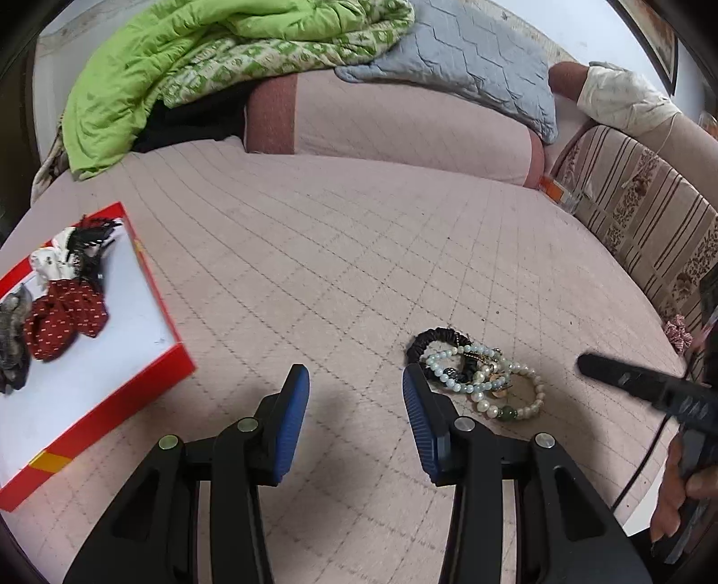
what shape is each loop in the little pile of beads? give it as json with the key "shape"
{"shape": "ring"}
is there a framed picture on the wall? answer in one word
yes
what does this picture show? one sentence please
a robot gripper's view of a pink quilted surface with a small pile of beaded bracelets, an open red-edged box holding fabric hair ties, and a bunched-up green quilt and cushions at the back.
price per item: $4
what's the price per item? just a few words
$4 per item
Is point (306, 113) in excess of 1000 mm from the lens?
No.
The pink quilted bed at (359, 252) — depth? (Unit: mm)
278 mm.
